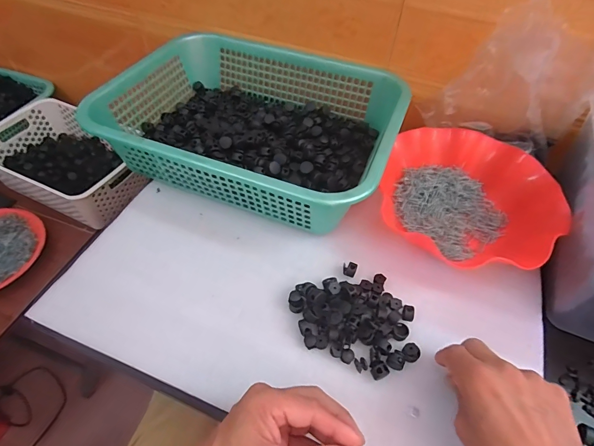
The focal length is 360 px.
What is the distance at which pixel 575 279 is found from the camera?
35.7cm

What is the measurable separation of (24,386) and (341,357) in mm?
1046

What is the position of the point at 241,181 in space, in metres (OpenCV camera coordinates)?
(-0.065, -0.048, 0.416)

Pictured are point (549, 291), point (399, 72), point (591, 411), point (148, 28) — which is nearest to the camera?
point (591, 411)

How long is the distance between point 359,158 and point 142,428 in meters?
0.462

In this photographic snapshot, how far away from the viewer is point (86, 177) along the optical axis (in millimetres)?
729

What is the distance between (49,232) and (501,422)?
2.542 ft

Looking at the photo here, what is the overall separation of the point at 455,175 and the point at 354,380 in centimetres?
31.0

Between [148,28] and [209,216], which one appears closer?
[209,216]

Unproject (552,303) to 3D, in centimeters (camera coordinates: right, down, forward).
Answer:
(28.1, 8.9, 39.4)

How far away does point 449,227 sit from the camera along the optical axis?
46.3cm

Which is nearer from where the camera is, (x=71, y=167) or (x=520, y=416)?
(x=520, y=416)

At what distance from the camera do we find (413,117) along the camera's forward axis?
21.91 inches

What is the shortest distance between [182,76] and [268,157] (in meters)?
0.265

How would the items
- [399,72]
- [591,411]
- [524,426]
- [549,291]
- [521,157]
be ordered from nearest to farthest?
[524,426] → [591,411] → [549,291] → [521,157] → [399,72]

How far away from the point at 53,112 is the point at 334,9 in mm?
691

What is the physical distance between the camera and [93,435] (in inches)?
38.92

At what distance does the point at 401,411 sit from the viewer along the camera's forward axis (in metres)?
0.342

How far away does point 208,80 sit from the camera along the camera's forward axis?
628 millimetres

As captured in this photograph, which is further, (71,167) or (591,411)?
(71,167)

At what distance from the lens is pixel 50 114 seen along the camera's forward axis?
827mm

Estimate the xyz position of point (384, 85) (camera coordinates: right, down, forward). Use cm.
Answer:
(13.3, -20.8, 54.2)

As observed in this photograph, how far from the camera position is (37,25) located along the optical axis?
0.915 metres
